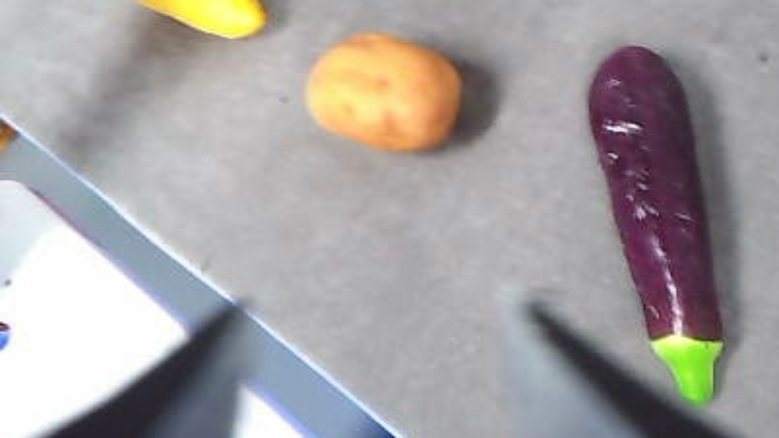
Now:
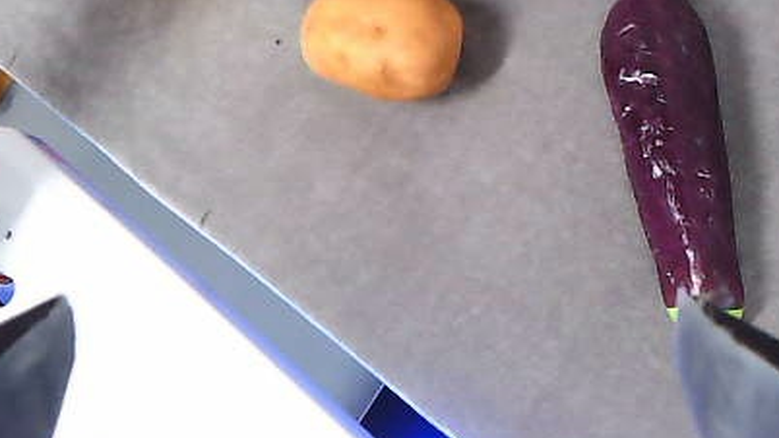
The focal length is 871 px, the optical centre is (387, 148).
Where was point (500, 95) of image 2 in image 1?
[494, 149]
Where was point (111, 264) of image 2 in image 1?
[111, 310]
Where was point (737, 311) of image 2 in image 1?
[717, 344]
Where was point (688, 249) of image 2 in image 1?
[671, 283]
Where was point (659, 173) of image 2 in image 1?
[644, 214]
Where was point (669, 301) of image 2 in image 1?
[654, 335]
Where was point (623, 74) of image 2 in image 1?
[609, 125]
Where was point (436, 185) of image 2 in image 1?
[432, 231]
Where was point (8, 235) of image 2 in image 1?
[7, 282]
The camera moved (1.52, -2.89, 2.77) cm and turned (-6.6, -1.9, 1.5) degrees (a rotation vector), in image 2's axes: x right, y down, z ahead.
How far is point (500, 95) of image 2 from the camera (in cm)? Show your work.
Same point in image 1: (494, 149)
Lens distortion: small
Corrected for the turn = (494, 149) rotated by (6.6, 1.9, -1.5) degrees = (523, 45)
Parallax in y = 45 - 95 = -50 px
Pixels from centre = 45 - 148 = -103 px
Depth = (focal length · move down - pixels from centre · move ahead) / parallax = (871 · (-2.89) - (-103) · 2.77) / (-50) = (-2517.19 - (-285.31)) / (-50) = -2231.88 / (-50) = 44.6 cm
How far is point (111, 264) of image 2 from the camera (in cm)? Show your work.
Same point in image 1: (111, 310)
Lens distortion: small
Corrected for the turn = (111, 310) rotated by (6.6, 1.9, -1.5) degrees = (149, 213)
Parallax in y = 213 - 264 = -51 px
Pixels from centre = 213 - 148 = 65 px
Depth = (focal length · move down - pixels from centre · move ahead) / parallax = (871 · (-2.89) - 65 · 2.77) / (-51) = (-2517.19 - 180.05) / (-51) = -2697.24 / (-51) = 52.9 cm
